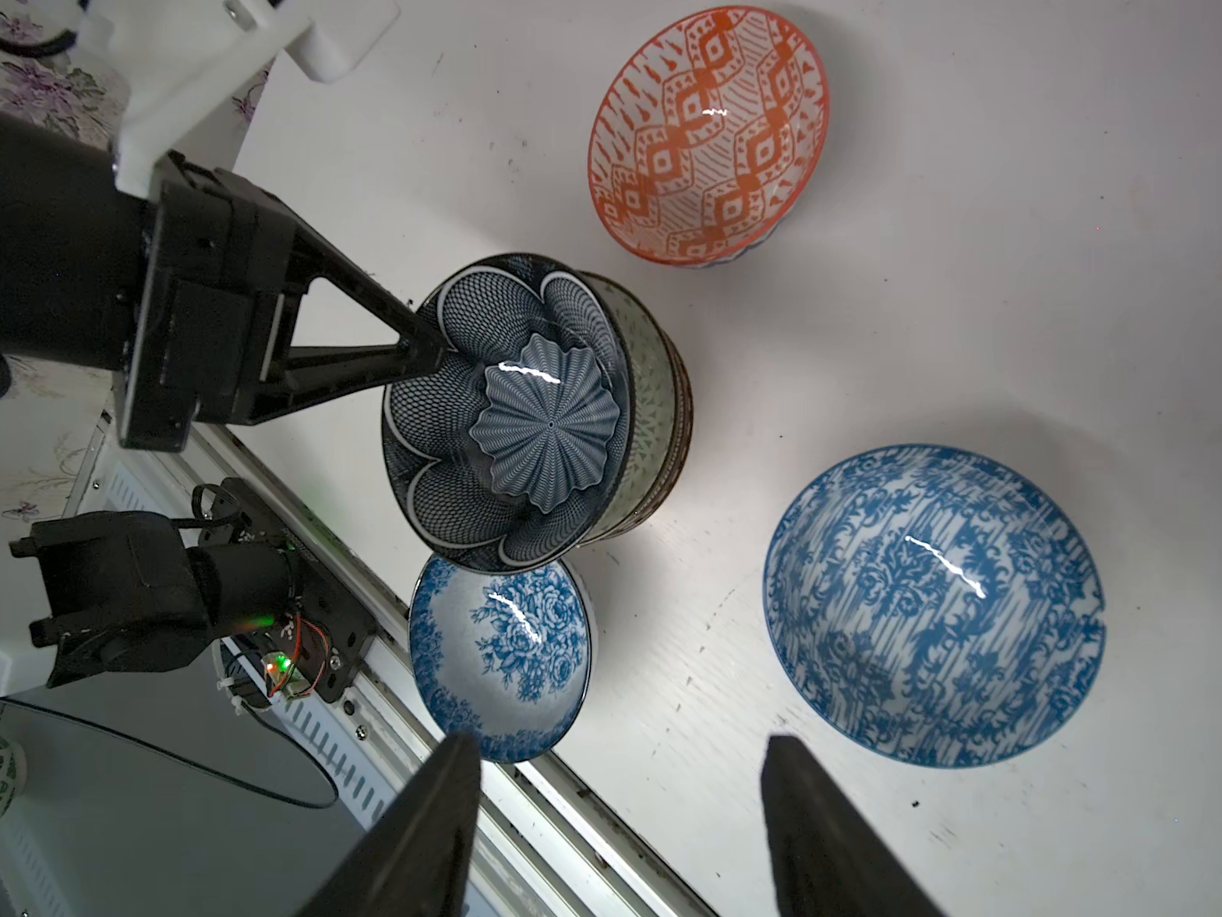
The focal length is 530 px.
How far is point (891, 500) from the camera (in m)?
0.24
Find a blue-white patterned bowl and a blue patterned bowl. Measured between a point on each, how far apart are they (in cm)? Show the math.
Blue-white patterned bowl: at (930, 586), depth ~ 24.5 cm
Blue patterned bowl: at (504, 433), depth ~ 24.5 cm
Gap across the image ~ 21.0 cm
Depth gap = 24.5 - 24.5 = 0.0 cm
Distance = sqrt(gap across the image**2 + depth gap**2) = sqrt(21.0**2 + 0.0**2) = 21.0 cm
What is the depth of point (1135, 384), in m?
0.23
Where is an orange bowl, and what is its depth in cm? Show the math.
Pixel: (711, 122)
Edge pixels: (617, 76), (798, 194)
Size in the image = sqrt((798 - 617)**2 + (194 - 76)**2) = 216 px
Real size ~ 10.9 cm
Depth = focal length * real size / size in the image = 530 * 10.9 / 216 = 26.7 cm
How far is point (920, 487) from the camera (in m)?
0.23
